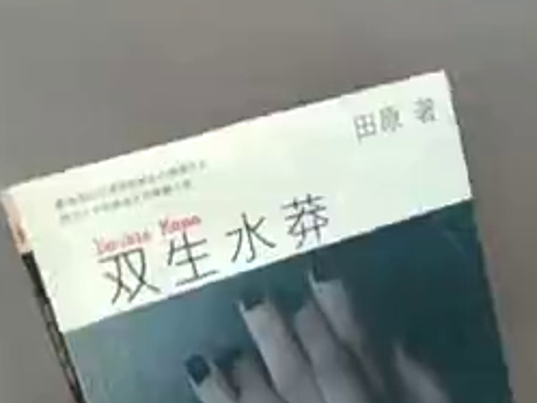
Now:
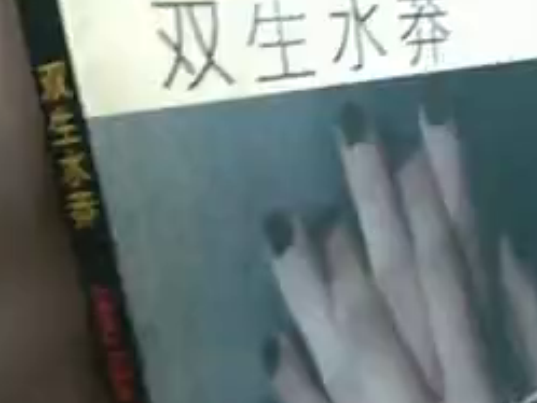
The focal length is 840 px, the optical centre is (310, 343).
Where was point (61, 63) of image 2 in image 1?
[48, 305]
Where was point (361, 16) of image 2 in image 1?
[251, 227]
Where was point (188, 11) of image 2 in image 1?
[125, 258]
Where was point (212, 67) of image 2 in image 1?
[143, 285]
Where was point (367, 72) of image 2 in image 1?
[260, 260]
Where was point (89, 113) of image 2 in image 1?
[63, 329]
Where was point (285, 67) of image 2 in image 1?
[195, 273]
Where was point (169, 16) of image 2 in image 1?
[111, 264]
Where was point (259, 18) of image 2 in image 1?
[174, 248]
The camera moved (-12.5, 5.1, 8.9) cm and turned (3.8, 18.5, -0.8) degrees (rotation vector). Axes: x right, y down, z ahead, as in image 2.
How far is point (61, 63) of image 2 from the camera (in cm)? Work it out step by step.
In image 1: (48, 305)
Lens distortion: small
Without the rotation = (48, 305) rotated by (-3.8, -18.5, 0.8) degrees = (-296, 353)
Disparity in x = -296 - 61 = -357 px
Pixels from centre = -296 - 310 = -606 px
Depth = (focal length · move right - pixels from centre · move ahead) / disparity = (840 · (-12.5) - (-606) · 8.9) / (-357) = (-10500 - (-5393.4)) / (-357) = -5106.6 / (-357) = 14.3 cm
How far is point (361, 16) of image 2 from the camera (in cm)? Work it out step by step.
In image 1: (251, 227)
Lens distortion: small
Without the rotation = (251, 227) rotated by (-3.8, -18.5, 0.8) degrees = (-35, 274)
Disparity in x = -35 - 361 = -396 px
Pixels from centre = -35 - 310 = -345 px
Depth = (focal length · move right - pixels from centre · move ahead) / disparity = (840 · (-12.5) - (-345) · 8.9) / (-396) = (-10500 - (-3070.5)) / (-396) = -7429.5 / (-396) = 18.8 cm
